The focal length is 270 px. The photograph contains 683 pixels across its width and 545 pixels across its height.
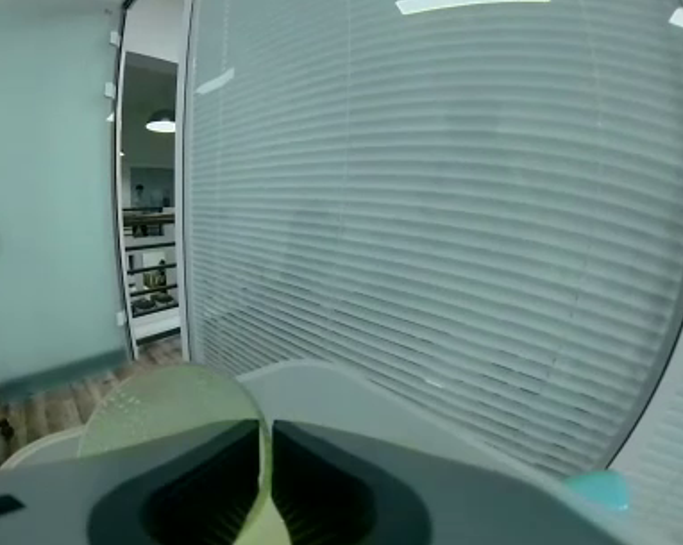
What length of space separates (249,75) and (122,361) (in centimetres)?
158.5

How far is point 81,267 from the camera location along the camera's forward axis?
931mm

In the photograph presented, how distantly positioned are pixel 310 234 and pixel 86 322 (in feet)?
4.565

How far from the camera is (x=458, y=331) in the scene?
0.346 metres

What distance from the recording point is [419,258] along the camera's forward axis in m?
0.360

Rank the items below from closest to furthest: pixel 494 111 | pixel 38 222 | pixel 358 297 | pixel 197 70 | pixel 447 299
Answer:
1. pixel 494 111
2. pixel 447 299
3. pixel 358 297
4. pixel 197 70
5. pixel 38 222

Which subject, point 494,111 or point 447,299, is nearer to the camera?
point 494,111

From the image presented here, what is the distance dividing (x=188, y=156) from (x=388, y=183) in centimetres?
56.8

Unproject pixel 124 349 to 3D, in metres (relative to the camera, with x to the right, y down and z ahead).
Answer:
(-1.214, 0.442, 1.168)

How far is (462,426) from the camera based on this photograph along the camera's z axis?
355mm

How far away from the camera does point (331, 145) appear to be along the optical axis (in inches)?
15.62

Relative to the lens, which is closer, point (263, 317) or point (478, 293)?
point (478, 293)

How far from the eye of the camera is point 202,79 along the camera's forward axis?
0.539 meters

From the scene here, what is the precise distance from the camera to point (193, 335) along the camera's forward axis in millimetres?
762

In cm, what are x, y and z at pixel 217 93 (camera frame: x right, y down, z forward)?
(-26.2, -42.2, 51.7)

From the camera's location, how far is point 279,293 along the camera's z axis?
51.8 centimetres

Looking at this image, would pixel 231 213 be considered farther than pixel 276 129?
Yes

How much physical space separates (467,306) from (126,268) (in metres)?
1.497

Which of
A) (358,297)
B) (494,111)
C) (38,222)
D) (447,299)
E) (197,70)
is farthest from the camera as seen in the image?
(38,222)

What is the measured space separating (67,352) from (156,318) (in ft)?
2.443

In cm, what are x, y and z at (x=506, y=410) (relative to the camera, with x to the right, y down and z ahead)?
(22.3, 17.1, 31.9)

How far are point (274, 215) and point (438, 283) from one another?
308 mm

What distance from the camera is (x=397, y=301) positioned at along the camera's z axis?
38.6 centimetres
